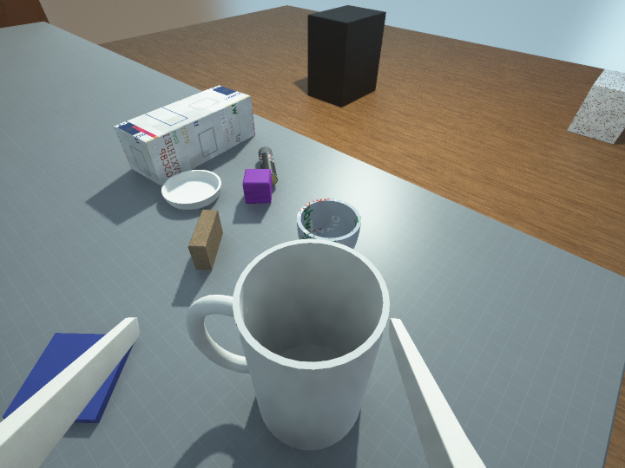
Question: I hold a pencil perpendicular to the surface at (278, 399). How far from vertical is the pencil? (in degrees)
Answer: about 90°

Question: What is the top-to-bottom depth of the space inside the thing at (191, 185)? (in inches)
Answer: about 0.3 in

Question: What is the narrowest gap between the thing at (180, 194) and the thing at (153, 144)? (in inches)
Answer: about 0.4 in

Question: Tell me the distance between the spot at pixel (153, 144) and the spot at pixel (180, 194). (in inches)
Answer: about 2.4 in

